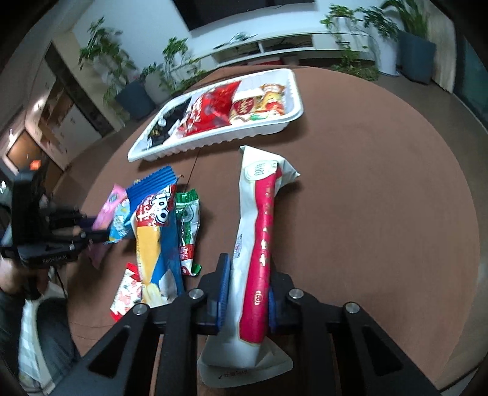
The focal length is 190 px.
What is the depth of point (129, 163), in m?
0.321
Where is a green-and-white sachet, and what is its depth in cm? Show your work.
Location: (188, 225)
Endpoints: (186, 191), (193, 276)
Span in the image = √((193 − 186)² + (276 − 191)²) = 85 px
True span ≈ 7.8 cm
Depth = focal length × true span ÷ span in the image = 190 × 7.8 ÷ 85 = 17.4 cm
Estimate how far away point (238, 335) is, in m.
0.071
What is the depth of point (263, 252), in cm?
8.9
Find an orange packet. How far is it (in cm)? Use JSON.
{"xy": [269, 101], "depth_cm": 22.5}
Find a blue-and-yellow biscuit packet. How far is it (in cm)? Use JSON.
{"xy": [158, 237], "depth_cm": 13.0}
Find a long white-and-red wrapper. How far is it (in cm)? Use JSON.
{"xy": [258, 225], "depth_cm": 9.8}
